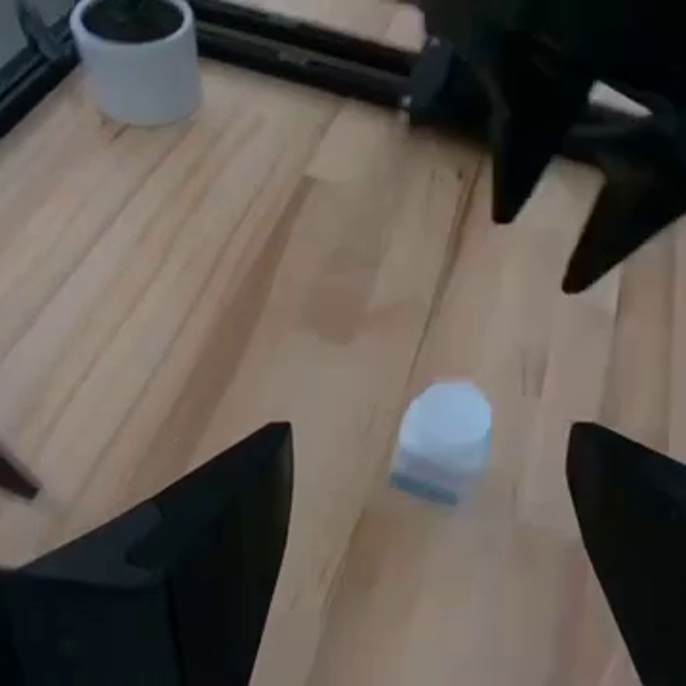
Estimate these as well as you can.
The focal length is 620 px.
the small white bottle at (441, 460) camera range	34 cm
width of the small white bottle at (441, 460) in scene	5 cm
